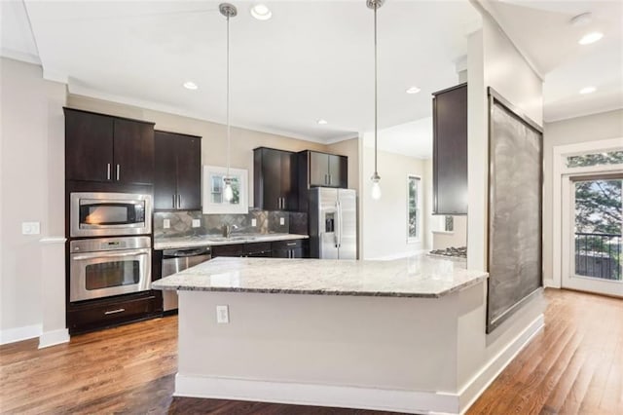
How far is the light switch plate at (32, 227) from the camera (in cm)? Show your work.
Edges: (21, 228), (40, 228)
Physical span: about 19.6 cm
Span in the image = 40 - 21 = 19 px
Focal length: about 310 px
Depth = focal length * physical span / span in the image = 310 * 19.6 / 19 = 319.8 cm
